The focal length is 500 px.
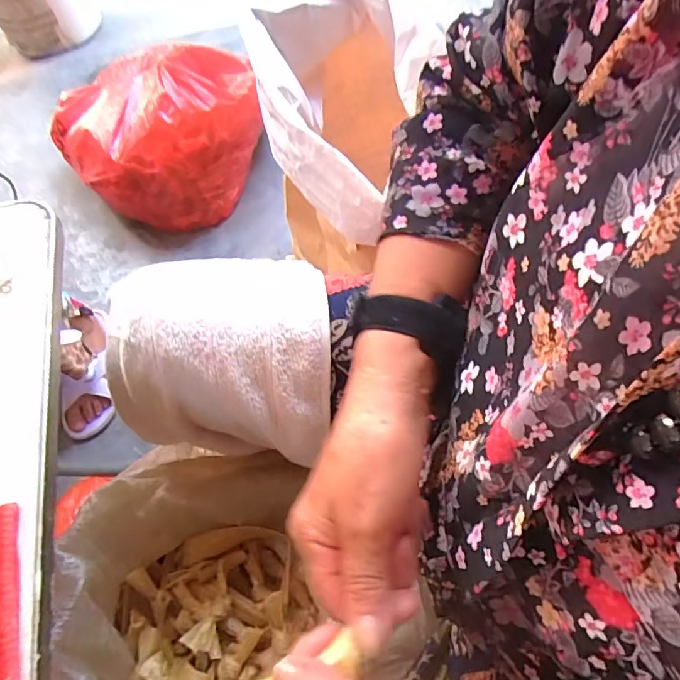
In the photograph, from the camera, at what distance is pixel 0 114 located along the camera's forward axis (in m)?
1.25

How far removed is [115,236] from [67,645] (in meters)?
0.82

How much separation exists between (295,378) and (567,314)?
210 mm

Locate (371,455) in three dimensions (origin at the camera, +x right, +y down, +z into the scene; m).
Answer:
(0.014, 0.054, 0.232)

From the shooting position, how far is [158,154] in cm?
88.6

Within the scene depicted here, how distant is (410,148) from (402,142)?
0.01 m

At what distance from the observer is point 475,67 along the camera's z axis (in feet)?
0.91

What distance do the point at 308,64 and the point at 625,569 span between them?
72.9 centimetres

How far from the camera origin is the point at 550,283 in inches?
7.78

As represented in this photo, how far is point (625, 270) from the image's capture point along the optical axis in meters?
0.16

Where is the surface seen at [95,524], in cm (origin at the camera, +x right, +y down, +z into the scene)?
(-22.2, 16.7, 45.3)

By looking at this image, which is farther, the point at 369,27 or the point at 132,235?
the point at 132,235

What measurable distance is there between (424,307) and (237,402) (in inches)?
6.72

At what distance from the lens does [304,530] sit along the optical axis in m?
0.24

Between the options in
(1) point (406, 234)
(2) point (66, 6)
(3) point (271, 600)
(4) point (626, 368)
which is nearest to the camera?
(4) point (626, 368)

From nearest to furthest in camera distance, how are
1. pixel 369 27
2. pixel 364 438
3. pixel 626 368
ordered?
pixel 626 368
pixel 364 438
pixel 369 27

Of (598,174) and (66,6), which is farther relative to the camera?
(66,6)

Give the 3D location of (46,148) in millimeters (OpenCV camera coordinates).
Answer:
(-670, -438, 1142)

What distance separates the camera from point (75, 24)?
1.47 meters

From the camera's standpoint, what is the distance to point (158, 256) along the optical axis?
1034 millimetres

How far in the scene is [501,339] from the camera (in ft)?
0.77

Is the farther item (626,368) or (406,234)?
(406,234)

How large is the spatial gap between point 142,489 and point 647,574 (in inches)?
17.37
